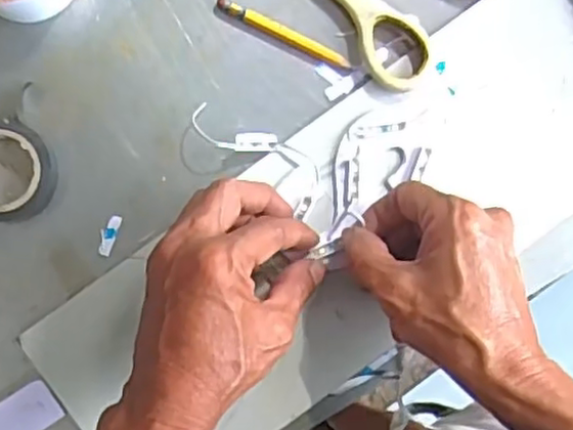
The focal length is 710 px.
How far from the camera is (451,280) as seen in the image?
0.356 m

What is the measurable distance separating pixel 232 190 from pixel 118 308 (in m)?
0.110

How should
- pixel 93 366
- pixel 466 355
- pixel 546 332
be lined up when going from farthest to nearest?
pixel 546 332 > pixel 93 366 > pixel 466 355

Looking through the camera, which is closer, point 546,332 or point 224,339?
point 224,339

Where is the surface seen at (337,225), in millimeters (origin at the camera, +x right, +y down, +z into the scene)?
(31, 6, 432)

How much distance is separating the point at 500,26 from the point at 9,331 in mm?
350

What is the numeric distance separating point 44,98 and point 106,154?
0.051 meters

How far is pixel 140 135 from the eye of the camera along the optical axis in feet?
1.427

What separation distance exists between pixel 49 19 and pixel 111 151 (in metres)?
0.089

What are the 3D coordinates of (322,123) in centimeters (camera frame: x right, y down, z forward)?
(2.2, -5.6, 43.6)

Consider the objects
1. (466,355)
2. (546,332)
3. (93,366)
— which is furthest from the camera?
(546,332)

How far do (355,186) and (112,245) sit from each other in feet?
0.498

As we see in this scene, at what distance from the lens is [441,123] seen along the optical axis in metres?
0.434

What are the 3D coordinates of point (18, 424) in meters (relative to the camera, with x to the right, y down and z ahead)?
(-0.163, 0.128, 0.430)

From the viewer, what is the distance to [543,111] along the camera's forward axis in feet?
1.457

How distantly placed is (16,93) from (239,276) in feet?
0.634

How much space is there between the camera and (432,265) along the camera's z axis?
1.189 ft

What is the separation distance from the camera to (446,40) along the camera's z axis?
17.30 inches

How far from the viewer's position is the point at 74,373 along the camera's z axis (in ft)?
1.400

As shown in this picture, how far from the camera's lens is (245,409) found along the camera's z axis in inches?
17.16

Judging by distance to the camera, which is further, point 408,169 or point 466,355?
point 408,169

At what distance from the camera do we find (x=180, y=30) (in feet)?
1.428
